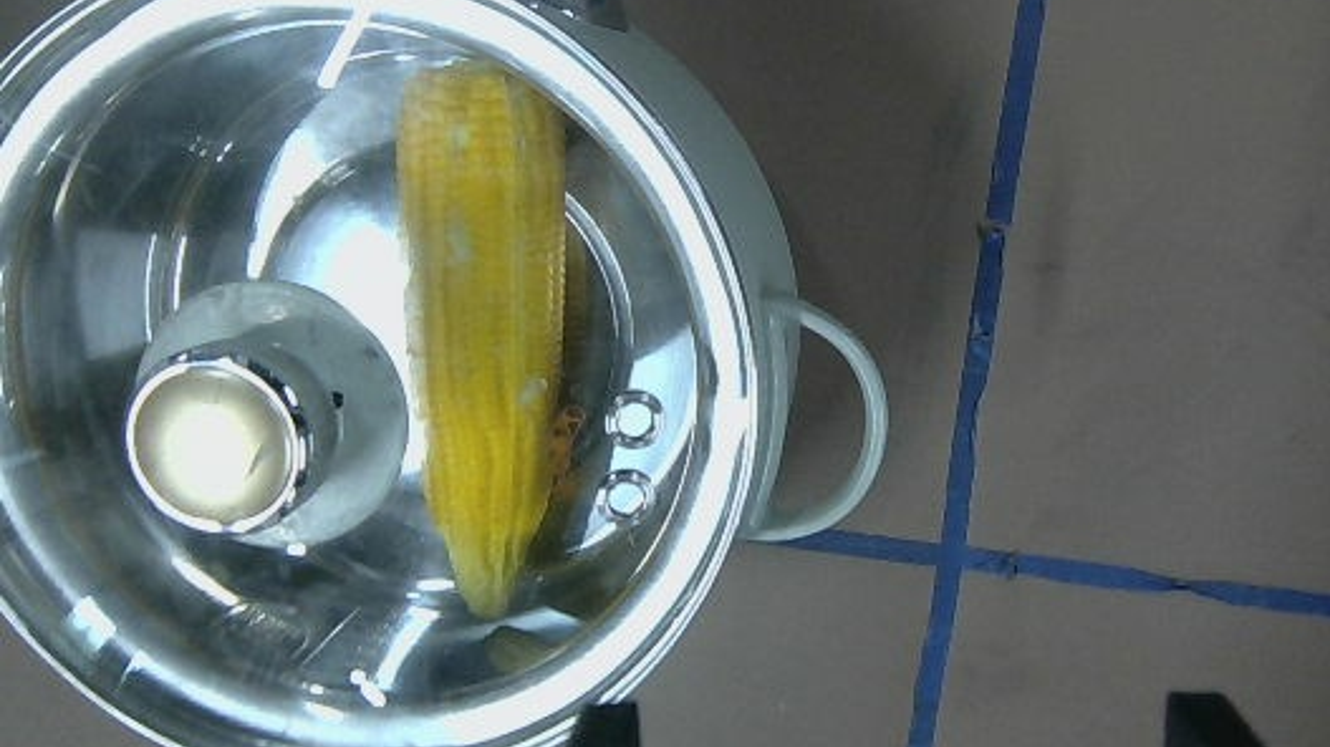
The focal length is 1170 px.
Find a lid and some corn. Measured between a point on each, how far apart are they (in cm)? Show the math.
Lid: pixel (243, 362), depth ≈ 28.2 cm
Corn: pixel (480, 135), depth ≈ 34.9 cm
Gap in the image plane ≈ 7.6 cm
Depth gap = 34.9 - 28.2 = 6.7 cm
Total distance = √(gap in the image plane² + depth gap²) = √(7.6² + 6.7²) = 10.1 cm
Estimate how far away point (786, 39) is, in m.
0.434
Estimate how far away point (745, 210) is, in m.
0.352
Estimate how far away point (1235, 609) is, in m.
0.464
